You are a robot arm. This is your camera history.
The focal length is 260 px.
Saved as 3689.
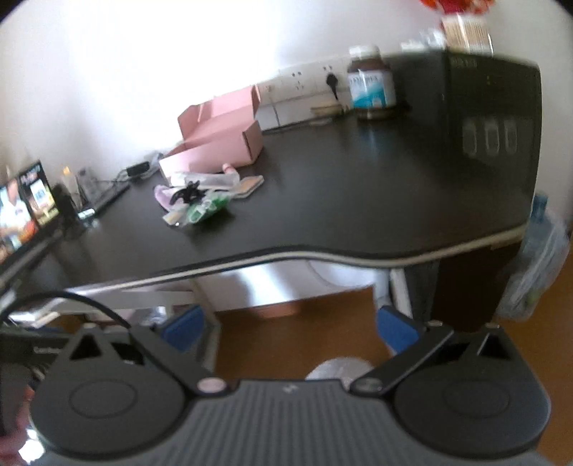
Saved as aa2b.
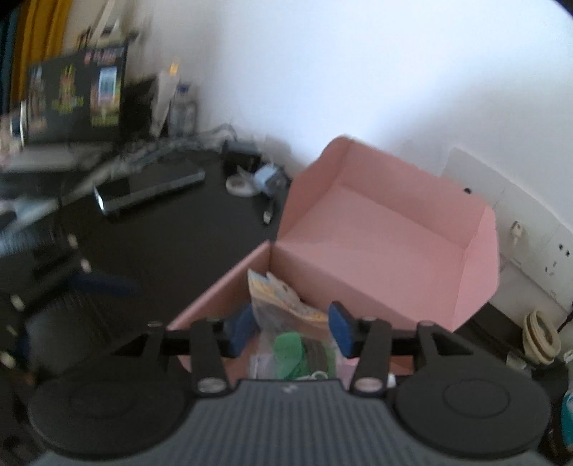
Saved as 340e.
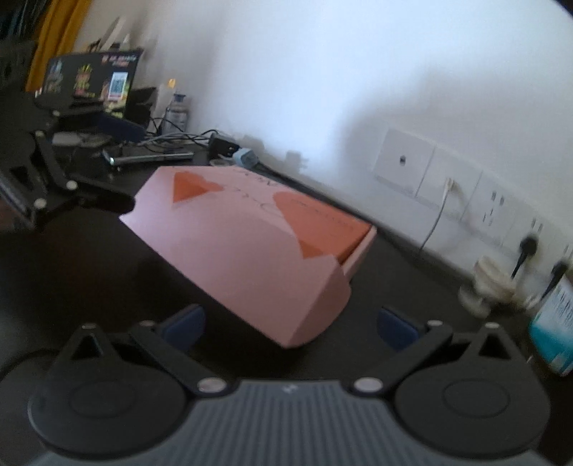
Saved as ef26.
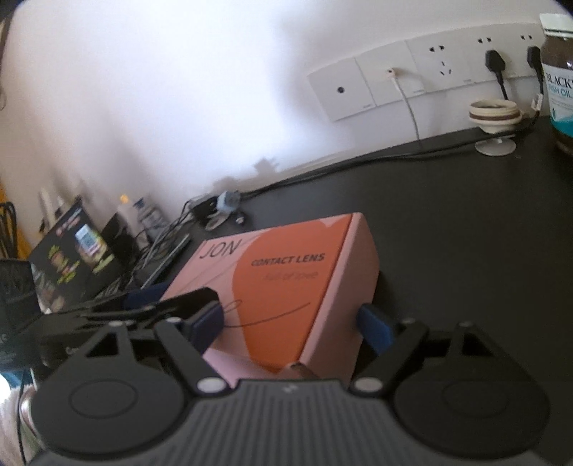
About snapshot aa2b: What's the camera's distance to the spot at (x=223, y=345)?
About 8.5 centimetres from the camera.
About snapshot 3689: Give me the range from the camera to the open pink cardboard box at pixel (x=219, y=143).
39.9 centimetres or so.
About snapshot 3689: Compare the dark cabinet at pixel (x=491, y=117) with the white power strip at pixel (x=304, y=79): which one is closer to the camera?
Pretty sure it's the dark cabinet.
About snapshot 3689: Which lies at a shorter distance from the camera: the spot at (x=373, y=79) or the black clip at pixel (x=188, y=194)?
The black clip at pixel (x=188, y=194) is the nearer one.
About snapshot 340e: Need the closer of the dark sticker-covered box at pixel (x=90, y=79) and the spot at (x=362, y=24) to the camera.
The spot at (x=362, y=24).
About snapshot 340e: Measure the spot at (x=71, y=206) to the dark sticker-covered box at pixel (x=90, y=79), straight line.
Somewhere around 66.7 centimetres.
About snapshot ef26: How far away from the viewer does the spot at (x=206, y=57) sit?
Close to 37.8 centimetres.
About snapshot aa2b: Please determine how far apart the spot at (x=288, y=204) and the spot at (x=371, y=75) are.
It comes to 24.3 centimetres.
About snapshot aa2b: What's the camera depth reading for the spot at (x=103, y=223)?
27.7 centimetres.
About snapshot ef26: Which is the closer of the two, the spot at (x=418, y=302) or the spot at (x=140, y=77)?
The spot at (x=418, y=302) is nearer.
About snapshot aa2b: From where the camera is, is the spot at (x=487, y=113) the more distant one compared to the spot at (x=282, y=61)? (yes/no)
no
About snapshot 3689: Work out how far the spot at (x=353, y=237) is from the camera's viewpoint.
The depth is 19.6 centimetres.
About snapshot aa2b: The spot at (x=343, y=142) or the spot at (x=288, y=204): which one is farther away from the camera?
The spot at (x=343, y=142), I'd say.
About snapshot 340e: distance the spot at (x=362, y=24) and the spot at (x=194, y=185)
The distance is about 44.2 centimetres.
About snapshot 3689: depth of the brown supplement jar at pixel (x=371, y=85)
Roughly 44.9 centimetres from the viewpoint.
